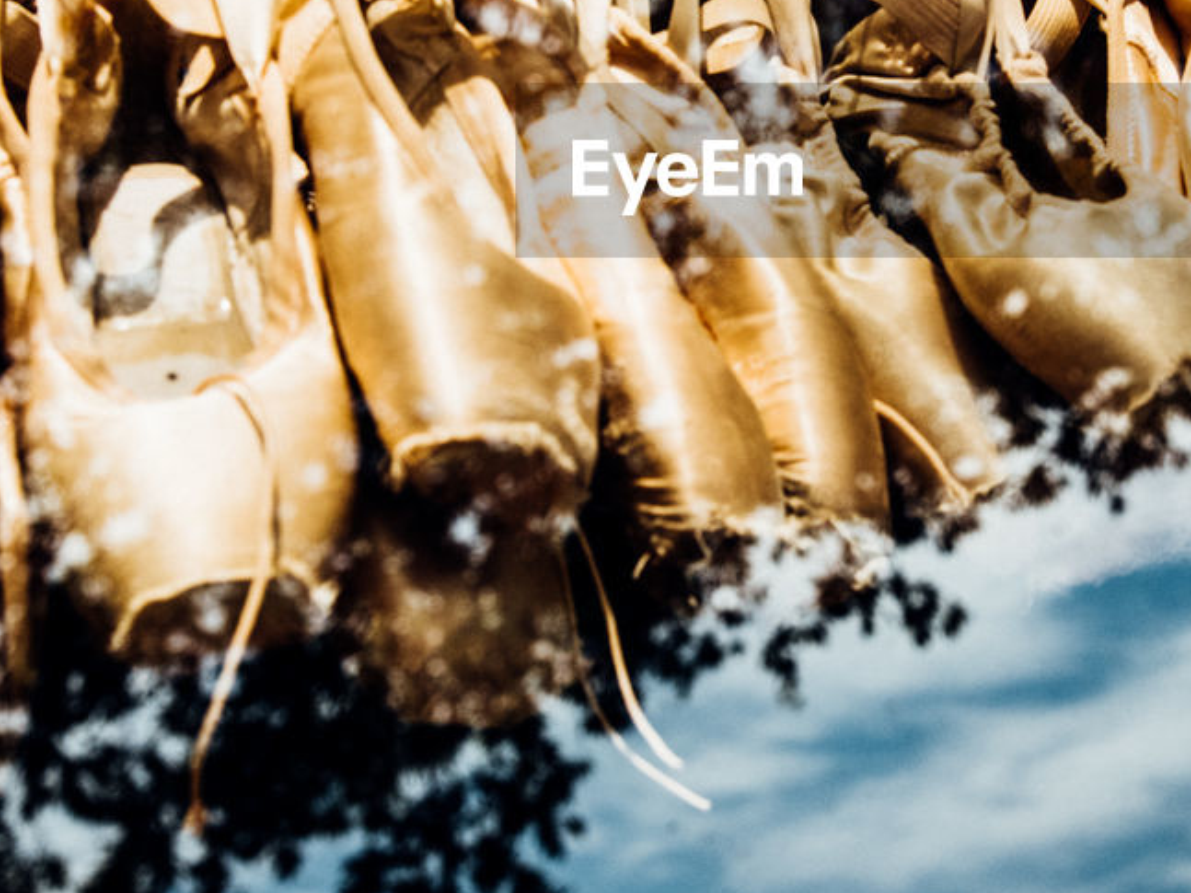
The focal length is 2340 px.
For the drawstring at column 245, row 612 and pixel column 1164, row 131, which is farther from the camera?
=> Pixel column 1164, row 131 sits farther back.
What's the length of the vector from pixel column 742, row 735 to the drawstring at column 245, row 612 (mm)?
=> My estimate is 161 mm.
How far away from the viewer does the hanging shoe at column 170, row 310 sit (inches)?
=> It's 24.0 in away.
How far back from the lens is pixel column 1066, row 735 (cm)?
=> Roughly 65.6 cm from the viewpoint.
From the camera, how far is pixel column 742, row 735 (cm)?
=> 64.6 cm.
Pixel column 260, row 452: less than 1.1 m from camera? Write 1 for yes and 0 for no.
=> 1
